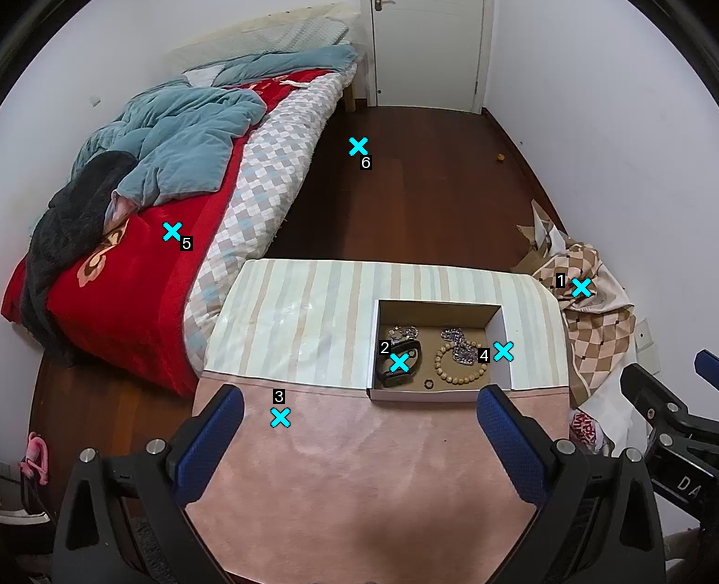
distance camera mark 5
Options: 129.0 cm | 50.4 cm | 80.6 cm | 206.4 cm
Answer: 50.4 cm
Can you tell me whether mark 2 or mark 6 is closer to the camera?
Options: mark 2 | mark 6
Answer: mark 2
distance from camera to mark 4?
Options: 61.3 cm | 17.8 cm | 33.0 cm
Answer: 33.0 cm
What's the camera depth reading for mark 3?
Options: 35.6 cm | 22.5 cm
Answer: 35.6 cm
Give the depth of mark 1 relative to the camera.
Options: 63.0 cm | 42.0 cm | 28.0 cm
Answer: 63.0 cm
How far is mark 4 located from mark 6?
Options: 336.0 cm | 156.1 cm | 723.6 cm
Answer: 156.1 cm
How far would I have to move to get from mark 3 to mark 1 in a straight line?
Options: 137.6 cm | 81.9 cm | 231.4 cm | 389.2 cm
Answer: 81.9 cm
